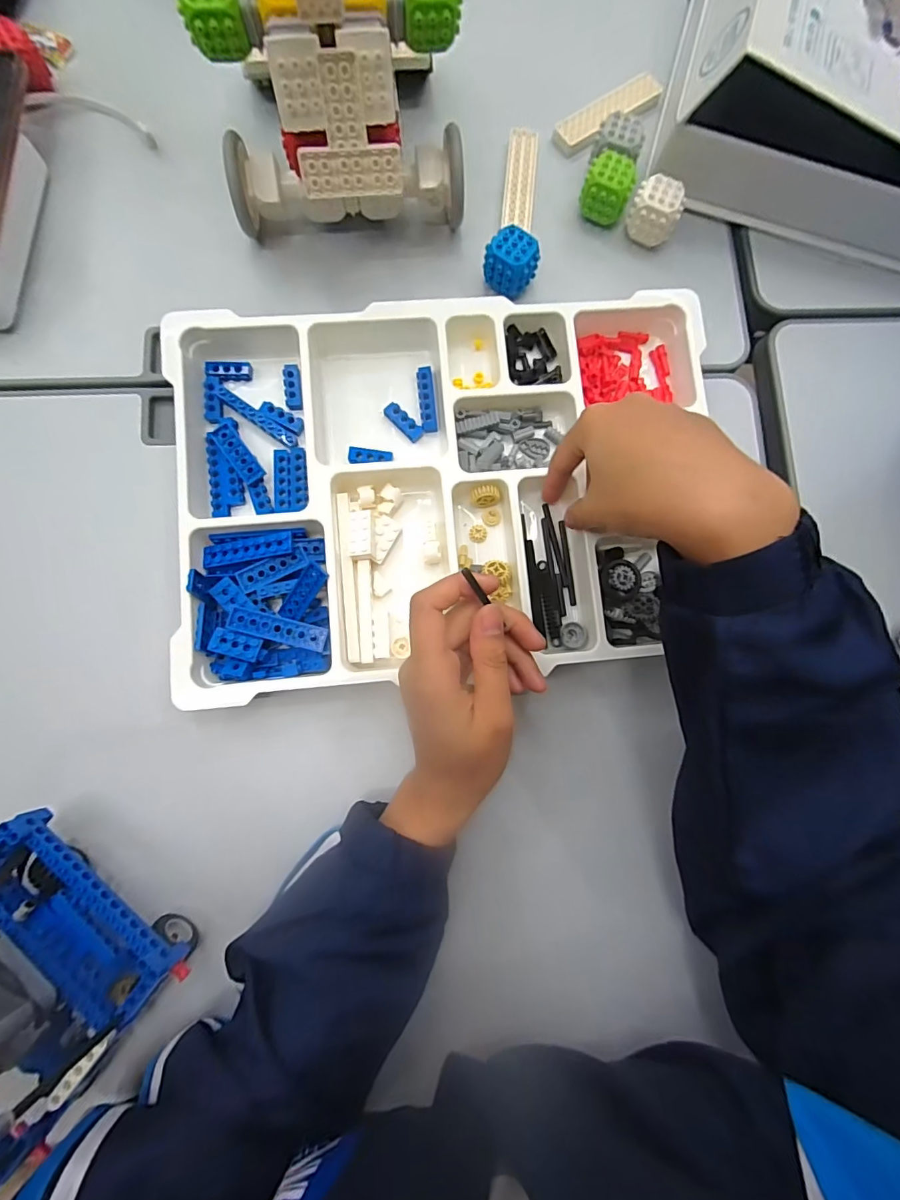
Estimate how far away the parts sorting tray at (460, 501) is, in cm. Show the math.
Edge pixels: (175, 412), (704, 412)
Actual span ≈ 37.2 cm
Span in the image = 704 - 175 = 529 px
Focal length ≈ 480 px
Depth = focal length · actual span / span in the image = 480 · 37.2 / 529 = 33.8 cm
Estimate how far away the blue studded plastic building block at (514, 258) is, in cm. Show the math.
Edge pixels: (511, 224), (511, 301)
Actual span ≈ 5.8 cm
Span in the image = 301 - 224 = 77 px
Depth = focal length · actual span / span in the image = 480 · 5.8 / 77 = 36.2 cm
